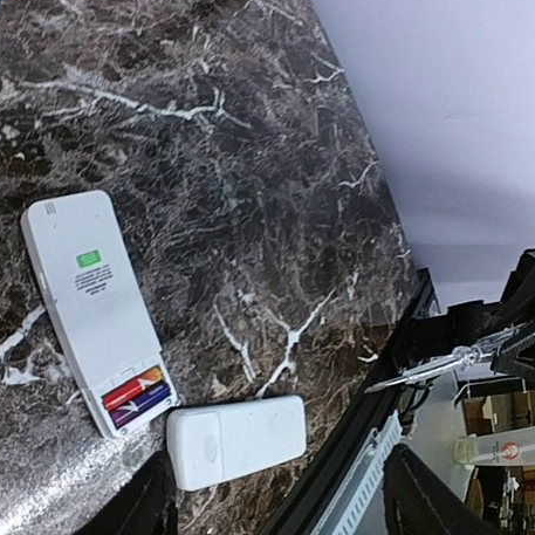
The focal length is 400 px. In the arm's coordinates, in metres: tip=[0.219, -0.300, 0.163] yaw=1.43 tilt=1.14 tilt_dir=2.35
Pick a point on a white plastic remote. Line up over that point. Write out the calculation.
White plastic remote: at (226, 441)
Going straight down, the gripper lands at: (54, 427)
Offset right in the picture ≈ 0.114 m
Offset up in the picture ≈ -0.005 m
Picture right, in the arm's axes = (cos(yaw), sin(yaw)) = (cos(1.43), sin(1.43)) = (0.140, 0.990)
Picture up, in the arm's axes = (-sin(yaw), cos(yaw)) = (-0.990, 0.140)
Move = offset right * picture right + offset up * picture up = 0.114 * (0.140, 0.990) + (-0.005) * (-0.990, 0.140) = (0.021, 0.112) m
Target = tip + move = (0.219, -0.300) + (0.021, 0.112) = (0.240, -0.188) m
Distance to move = sqrt(0.021^2 + 0.112^2) = 0.114 m
Lined up before moving (within 0.02 m)? 0.114 >= 0.02, so no
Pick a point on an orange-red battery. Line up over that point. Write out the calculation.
Orange-red battery: at (124, 393)
Going straight down, the gripper lands at: (54, 427)
Offset right in the picture ≈ 0.036 m
Offset up in the picture ≈ 0.022 m
Picture right, in the arm's axes = (cos(yaw), sin(yaw)) = (cos(1.43), sin(1.43)) = (0.140, 0.990)
Picture up, in the arm's axes = (-sin(yaw), cos(yaw)) = (-0.990, 0.140)
Move = offset right * picture right + offset up * picture up = 0.036 * (0.140, 0.990) + 0.022 * (-0.990, 0.140) = (-0.017, 0.039) m
Target = tip + move = (0.219, -0.300) + (-0.017, 0.039) = (0.202, -0.261) m
Distance to move = sqrt((-0.017)^2 + 0.039^2) = 0.043 m
Lined up before moving (within 0.02 m)? 0.043 >= 0.02, so no
